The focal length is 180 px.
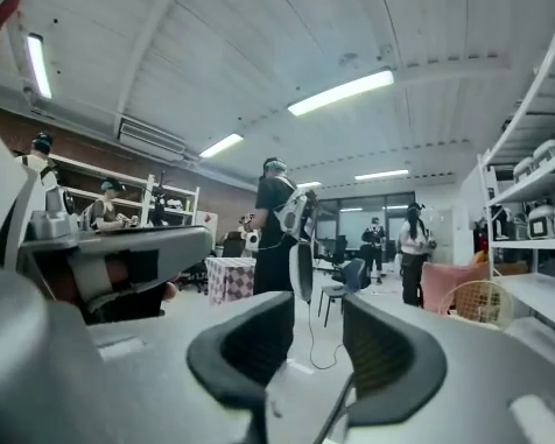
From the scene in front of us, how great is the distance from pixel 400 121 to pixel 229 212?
4627 mm

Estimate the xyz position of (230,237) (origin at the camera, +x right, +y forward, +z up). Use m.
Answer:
(-0.935, 3.531, -0.301)

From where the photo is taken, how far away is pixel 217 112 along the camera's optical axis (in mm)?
2462

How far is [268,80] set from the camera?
176.8 cm

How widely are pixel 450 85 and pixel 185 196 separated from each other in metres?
5.04

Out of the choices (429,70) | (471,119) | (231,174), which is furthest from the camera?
(231,174)

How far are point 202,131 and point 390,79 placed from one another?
3.10m

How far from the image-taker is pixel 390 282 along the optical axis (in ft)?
12.09

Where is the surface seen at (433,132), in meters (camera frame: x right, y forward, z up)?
(2.547, 1.996, 1.513)

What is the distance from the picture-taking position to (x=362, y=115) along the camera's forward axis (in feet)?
6.98

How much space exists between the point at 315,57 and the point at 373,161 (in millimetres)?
2736

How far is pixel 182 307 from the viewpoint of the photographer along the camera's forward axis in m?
2.35

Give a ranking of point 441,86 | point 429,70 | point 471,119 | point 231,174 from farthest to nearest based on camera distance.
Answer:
point 231,174, point 471,119, point 441,86, point 429,70

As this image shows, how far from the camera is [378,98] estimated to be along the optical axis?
1702mm

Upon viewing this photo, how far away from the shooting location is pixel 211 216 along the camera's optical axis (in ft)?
13.53

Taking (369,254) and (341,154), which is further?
(341,154)

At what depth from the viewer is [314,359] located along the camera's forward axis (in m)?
1.31

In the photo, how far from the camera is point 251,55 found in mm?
1420

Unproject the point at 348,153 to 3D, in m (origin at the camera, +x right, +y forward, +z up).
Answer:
(1.450, 3.324, 1.459)

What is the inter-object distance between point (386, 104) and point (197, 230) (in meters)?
2.71

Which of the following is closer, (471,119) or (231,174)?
(471,119)

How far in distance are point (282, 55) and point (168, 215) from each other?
11.578 feet

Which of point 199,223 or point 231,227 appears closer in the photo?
point 199,223
